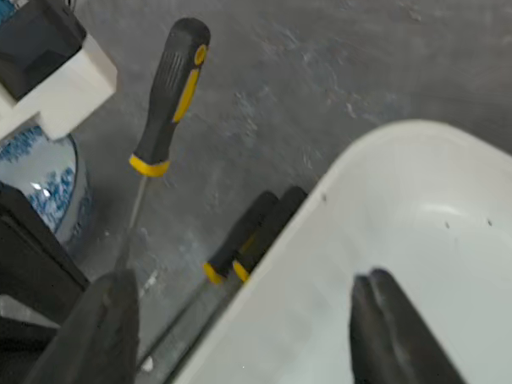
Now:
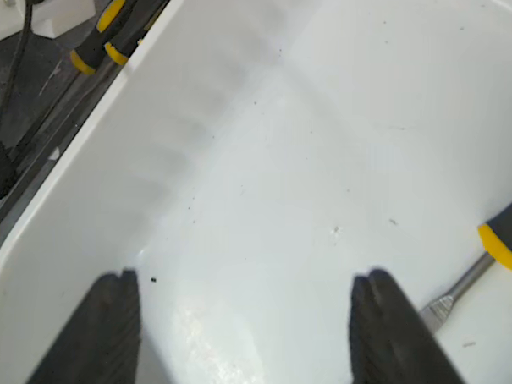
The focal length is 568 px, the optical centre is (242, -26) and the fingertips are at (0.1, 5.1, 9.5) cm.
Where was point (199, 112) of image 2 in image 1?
[291, 339]
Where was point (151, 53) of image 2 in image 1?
[262, 284]
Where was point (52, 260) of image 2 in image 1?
out of view
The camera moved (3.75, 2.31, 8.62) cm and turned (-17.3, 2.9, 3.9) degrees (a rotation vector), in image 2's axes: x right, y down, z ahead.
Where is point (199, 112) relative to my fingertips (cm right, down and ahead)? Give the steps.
In image 1: (291, 339)
Lens distortion: small
Corrected for the turn = (291, 339) rotated by (17.3, -2.9, -3.9) degrees = (274, 127)
Shift in x = 274 - 199 = 75 px
Pixels from centre = 274 - 242 = 32 px
Depth = (focal length * move right - pixels from centre * move ahead) / shift = (568 * 3.75 - 32 * 8.62) / 75 = (2130 - 275.84) / 75 = 1854.16 / 75 = 24.7 cm
Right of the camera ≈ -1.9 cm
Down from the camera ≈ 5.6 cm
From the fingertips = (right, down, depth) - fingertips = (-1.9, 5.6, 24.7) - (0.1, 5.1, 9.5) = (-2.0, 0.5, 15.2) cm
Between the fingers? no
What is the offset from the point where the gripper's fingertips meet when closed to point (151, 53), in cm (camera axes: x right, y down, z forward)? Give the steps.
In image 1: (262, 284)
Lens distortion: small
Corrected for the turn = (262, 284) rotated by (17.3, -2.9, -3.9) degrees = (246, 87)
Shift in x = 246 - 151 = 95 px
Pixels from centre = 246 - 242 = 4 px
Depth = (focal length * move right - pixels from centre * move ahead) / shift = (568 * 3.75 - 4 * 8.62) / 95 = (2130 - 34.48) / 95 = 2095.52 / 95 = 22.1 cm
Right of the camera ≈ -3.5 cm
Down from the camera ≈ 2.9 cm
From the fingertips = (right, down, depth) - fingertips = (-3.5, 2.9, 22.1) - (0.1, 5.1, 9.5) = (-3.6, -2.2, 12.6) cm
Between the fingers? no
